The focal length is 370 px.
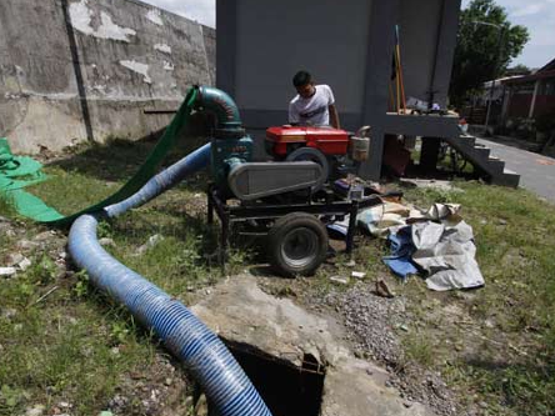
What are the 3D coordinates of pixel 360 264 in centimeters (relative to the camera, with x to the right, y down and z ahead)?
(77, 53, 363)

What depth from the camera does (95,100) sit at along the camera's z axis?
7821 millimetres

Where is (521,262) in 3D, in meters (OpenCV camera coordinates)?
(2.36, 0.53, 3.90)

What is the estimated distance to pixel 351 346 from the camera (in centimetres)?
251

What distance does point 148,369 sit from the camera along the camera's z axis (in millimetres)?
1987

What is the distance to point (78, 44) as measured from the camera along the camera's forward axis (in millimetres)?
7407

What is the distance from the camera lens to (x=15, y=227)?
3.40m

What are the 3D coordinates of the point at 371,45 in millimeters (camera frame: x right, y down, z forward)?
(1499, -2636, 6091)

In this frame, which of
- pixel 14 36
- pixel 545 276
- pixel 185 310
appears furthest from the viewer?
pixel 14 36

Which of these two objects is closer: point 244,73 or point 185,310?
point 185,310

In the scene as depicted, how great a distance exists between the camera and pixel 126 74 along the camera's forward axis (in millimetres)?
8829

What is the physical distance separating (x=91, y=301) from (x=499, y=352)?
2.73 metres

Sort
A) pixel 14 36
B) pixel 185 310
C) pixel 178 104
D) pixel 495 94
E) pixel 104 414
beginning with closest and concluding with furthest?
pixel 104 414 < pixel 185 310 < pixel 14 36 < pixel 178 104 < pixel 495 94

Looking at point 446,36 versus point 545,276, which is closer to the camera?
point 545,276

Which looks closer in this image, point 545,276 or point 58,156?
point 545,276

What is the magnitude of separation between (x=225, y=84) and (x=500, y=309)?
5094 mm

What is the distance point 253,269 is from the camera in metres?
3.29

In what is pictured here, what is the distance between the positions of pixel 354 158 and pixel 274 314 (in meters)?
1.66

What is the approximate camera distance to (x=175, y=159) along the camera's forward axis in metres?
7.13

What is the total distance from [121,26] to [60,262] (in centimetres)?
790

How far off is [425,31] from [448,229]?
19.2ft

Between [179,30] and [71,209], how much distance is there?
9.17m

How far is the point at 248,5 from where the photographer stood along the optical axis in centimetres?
613
